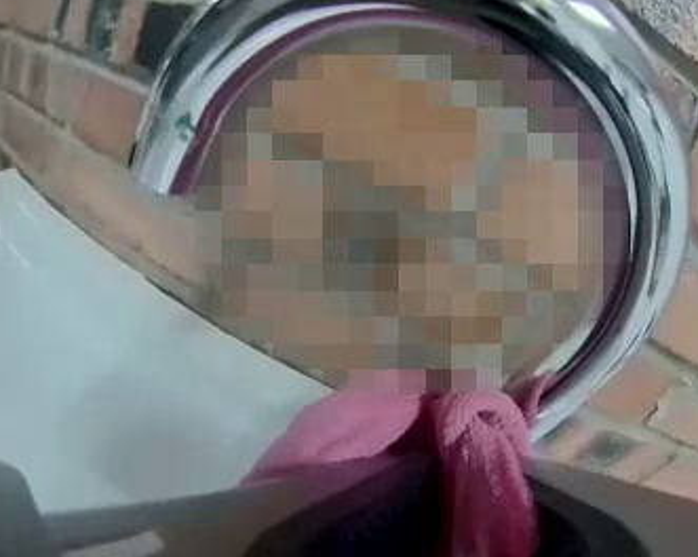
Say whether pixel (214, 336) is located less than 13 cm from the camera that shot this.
No
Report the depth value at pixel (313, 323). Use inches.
7.4 in
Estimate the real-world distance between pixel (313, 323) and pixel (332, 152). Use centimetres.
9.3 cm
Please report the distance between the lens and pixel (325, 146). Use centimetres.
15.0 cm
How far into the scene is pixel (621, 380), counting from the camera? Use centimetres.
13.0 cm
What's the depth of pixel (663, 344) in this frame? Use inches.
4.4 in
